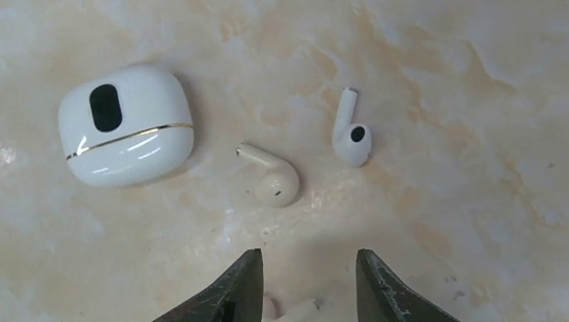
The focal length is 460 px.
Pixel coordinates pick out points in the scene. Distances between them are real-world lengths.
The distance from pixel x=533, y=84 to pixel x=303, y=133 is 9.2cm.
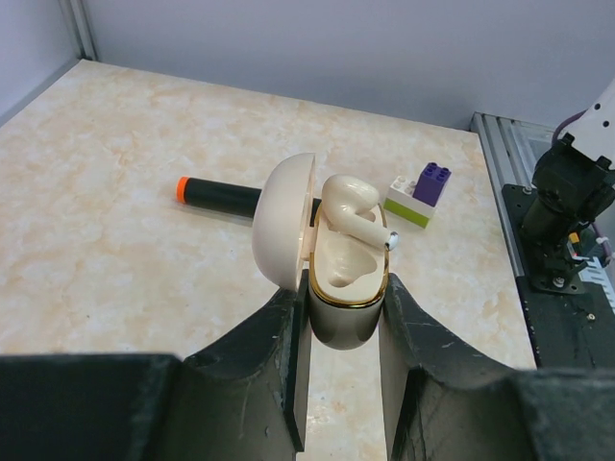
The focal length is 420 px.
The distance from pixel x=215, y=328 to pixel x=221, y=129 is 34.4cm.
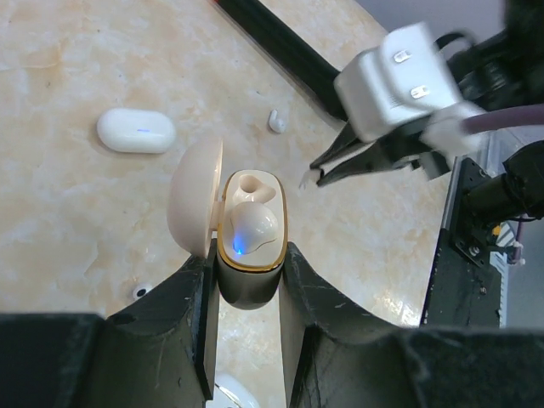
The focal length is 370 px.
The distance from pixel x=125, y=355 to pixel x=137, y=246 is 25.8cm.
